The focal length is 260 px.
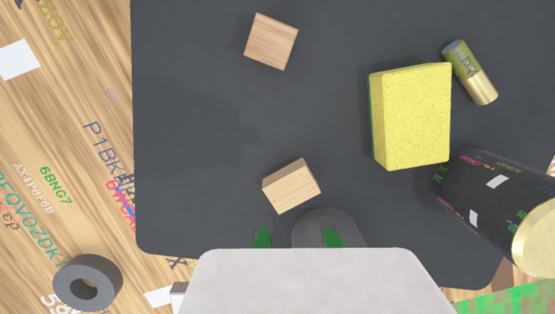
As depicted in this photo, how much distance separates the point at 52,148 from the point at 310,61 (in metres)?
0.28

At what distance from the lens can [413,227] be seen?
307 millimetres

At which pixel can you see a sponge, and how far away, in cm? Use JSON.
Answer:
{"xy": [410, 115], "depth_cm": 22.5}

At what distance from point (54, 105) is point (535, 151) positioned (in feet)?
1.65

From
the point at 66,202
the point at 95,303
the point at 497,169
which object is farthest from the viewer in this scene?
the point at 95,303

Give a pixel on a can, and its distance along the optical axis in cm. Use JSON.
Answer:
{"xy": [502, 207], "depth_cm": 20.1}

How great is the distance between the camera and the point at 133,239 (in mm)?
308

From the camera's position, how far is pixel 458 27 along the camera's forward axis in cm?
24.1

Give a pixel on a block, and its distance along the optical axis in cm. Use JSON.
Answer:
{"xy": [270, 41], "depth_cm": 20.4}

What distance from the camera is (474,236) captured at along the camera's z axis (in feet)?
1.02

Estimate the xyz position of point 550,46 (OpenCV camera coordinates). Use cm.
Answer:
(25.9, -10.5, 24.7)

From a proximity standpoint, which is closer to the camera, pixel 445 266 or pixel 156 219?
pixel 156 219

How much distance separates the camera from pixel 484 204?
0.707 feet

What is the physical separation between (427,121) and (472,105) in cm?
7.9

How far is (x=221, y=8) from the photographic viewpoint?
233mm

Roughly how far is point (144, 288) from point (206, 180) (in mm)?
175

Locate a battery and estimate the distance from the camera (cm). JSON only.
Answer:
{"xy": [470, 72], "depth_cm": 23.7}

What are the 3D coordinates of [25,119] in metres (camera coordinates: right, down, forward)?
(-0.255, -0.038, 0.263)

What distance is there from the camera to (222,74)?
0.25 meters

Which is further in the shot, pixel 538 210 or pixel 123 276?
pixel 123 276

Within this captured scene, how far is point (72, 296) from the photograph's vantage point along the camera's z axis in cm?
31.0
